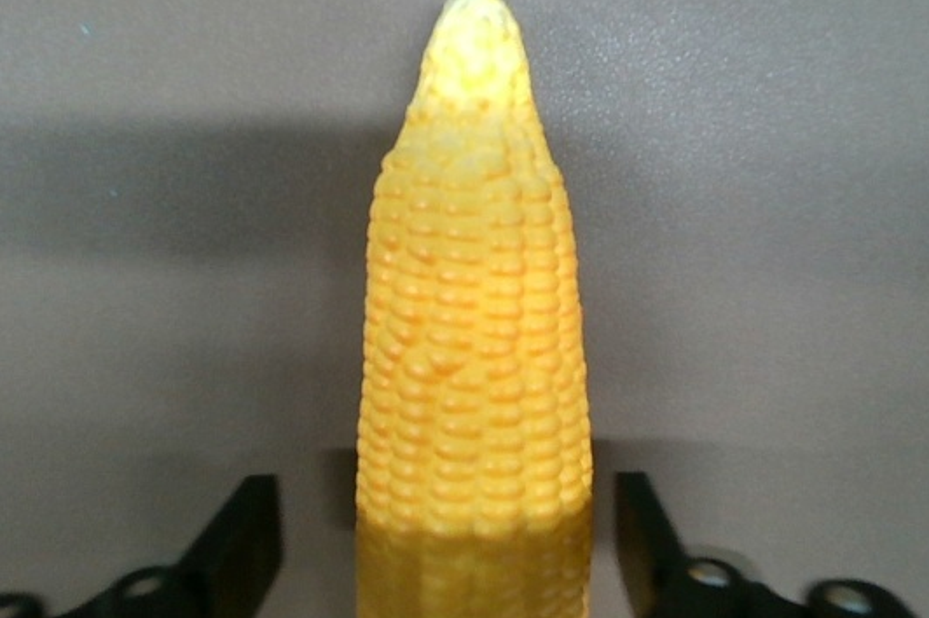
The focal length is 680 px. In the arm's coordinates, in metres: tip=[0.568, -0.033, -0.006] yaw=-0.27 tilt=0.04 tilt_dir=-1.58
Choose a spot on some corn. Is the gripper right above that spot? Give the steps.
Corn: pixel (475, 470)
Where the gripper would land: (448, 493)
Error right in the image ≈ 0.007 m
Error up in the image ≈ 0.027 m
Image right, in the arm's axes = (cos(yaw), sin(yaw)) = (cos(-0.27), sin(-0.27)) = (0.964, -0.267)
Image up, in the arm's axes = (-sin(yaw), cos(yaw)) = (0.267, 0.964)
Move = error right × image right + error up × image up = 0.007 × (0.964, -0.267) + 0.027 × (0.267, 0.964) = (0.014, 0.024) m
Target = tip + move = (0.568, -0.033) + (0.014, 0.024) = (0.582, -0.009) m
Length of the move = √(0.014² + 0.024²) = 0.028 m
Lined up (within 0.02 m)? 0.028 ≥ 0.02, so no
